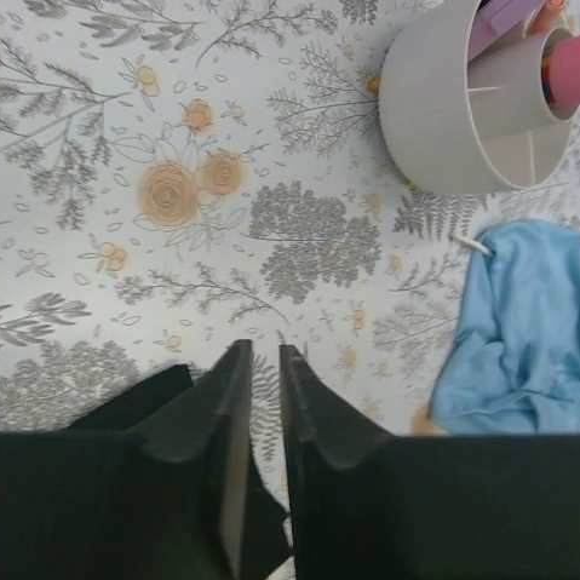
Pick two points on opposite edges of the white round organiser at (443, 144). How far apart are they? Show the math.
True size ≈ 14.9 cm
Opposite edges: (398, 37), (527, 187)
Apparent size = √((527 − 398)² + (187 − 37)²) = 198 px
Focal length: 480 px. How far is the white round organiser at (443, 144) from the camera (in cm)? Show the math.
Depth = focal length × true size / apparent size = 480 × 14.9 / 198 = 36.1 cm
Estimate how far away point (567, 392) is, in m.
0.555
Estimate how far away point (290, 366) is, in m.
0.119
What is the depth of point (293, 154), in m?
0.347
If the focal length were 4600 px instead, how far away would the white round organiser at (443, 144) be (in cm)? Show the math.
Depth = focal length × true size / apparent size = 4600 × 14.9 / 198 = 346.2 cm
